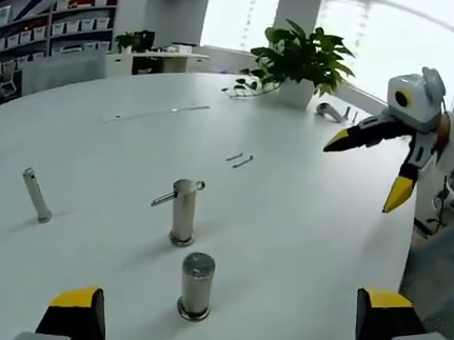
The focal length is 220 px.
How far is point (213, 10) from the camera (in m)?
2.99
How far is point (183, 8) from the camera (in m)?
3.42
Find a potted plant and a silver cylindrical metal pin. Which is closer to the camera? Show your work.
Potted plant: pixel (301, 64), depth ≈ 66.5 cm
Silver cylindrical metal pin: pixel (198, 266), depth ≈ 12.3 cm
Comparison: 12.3 < 66.5
Closer: silver cylindrical metal pin
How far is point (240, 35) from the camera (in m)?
2.85
